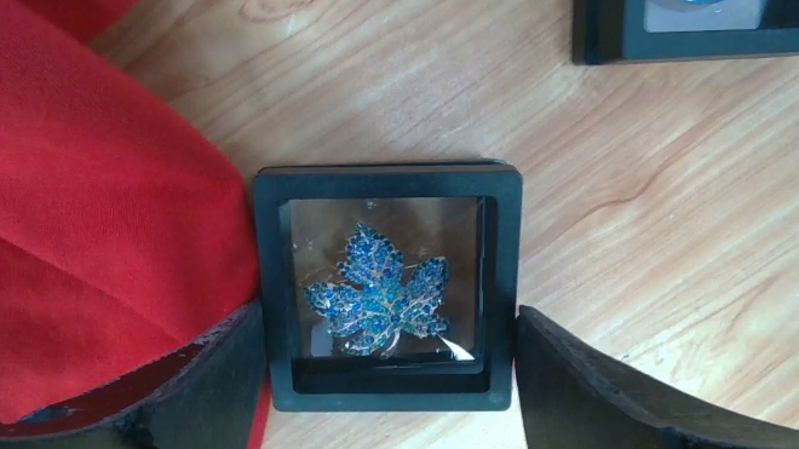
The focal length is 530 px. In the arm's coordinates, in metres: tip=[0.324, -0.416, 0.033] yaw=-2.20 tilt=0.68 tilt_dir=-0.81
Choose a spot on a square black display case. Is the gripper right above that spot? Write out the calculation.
Square black display case: pixel (391, 386)
Going straight down, the gripper lands at: (390, 316)
Error right in the image: about 0.000 m
Error up in the image: about -0.020 m
Image right, in the arm's axes = (cos(yaw), sin(yaw)) = (cos(-2.20), sin(-2.20)) = (-0.589, -0.808)
Image up, in the arm's axes = (-sin(yaw), cos(yaw)) = (0.808, -0.589)
Move = error right * image right + error up * image up = 0.000 * (-0.589, -0.808) + (-0.020) * (0.808, -0.589) = (-0.016, 0.012) m
Target = tip + move = (0.324, -0.416) + (-0.016, 0.012) = (0.308, -0.404) m
Distance to move = sqrt((-0.016)^2 + 0.012^2) = 0.02000 m
Lined up (within 0.02 m)? 0.02000 >= 0.02, so no
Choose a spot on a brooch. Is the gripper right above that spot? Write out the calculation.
Brooch: pixel (381, 289)
Going straight down, the gripper lands at: (390, 316)
Error right in the image: about -0.002 m
Error up in the image: about 0.008 m
Image right, in the arm's axes = (cos(yaw), sin(yaw)) = (cos(-2.20), sin(-2.20)) = (-0.589, -0.808)
Image up, in the arm's axes = (-sin(yaw), cos(yaw)) = (0.808, -0.589)
Move = error right * image right + error up * image up = -0.002 * (-0.589, -0.808) + 0.008 * (0.808, -0.589) = (0.008, -0.003) m
Target = tip + move = (0.324, -0.416) + (0.008, -0.003) = (0.332, -0.419) m
Distance to move = sqrt(0.008^2 + (-0.003)^2) = 0.009 m
Lined up (within 0.02 m)? 0.009 < 0.02, so yes
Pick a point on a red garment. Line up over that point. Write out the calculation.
Red garment: pixel (18, 202)
Going straight down, the gripper lands at: (390, 316)
Error right in the image: about -0.091 m
Error up in the image: about 0.034 m
Image right, in the arm's axes = (cos(yaw), sin(yaw)) = (cos(-2.20), sin(-2.20)) = (-0.589, -0.808)
Image up, in the arm's axes = (-sin(yaw), cos(yaw)) = (0.808, -0.589)
Move = error right * image right + error up * image up = -0.091 * (-0.589, -0.808) + 0.034 * (0.808, -0.589) = (0.081, 0.054) m
Target = tip + move = (0.324, -0.416) + (0.081, 0.054) = (0.405, -0.362) m
Distance to move = sqrt(0.081^2 + 0.054^2) = 0.097 m
Lined up before moving (within 0.02 m)? 0.097 >= 0.02, so no
